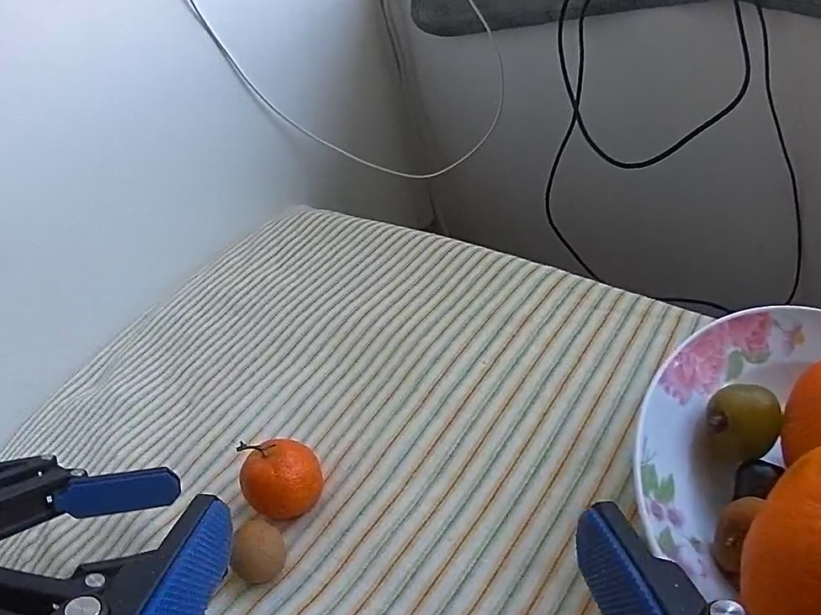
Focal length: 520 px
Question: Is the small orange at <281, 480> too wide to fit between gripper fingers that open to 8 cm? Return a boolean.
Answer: false

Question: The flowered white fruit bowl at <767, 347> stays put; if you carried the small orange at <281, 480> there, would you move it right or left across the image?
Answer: right

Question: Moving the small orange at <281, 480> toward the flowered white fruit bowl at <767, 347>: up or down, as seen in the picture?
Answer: up

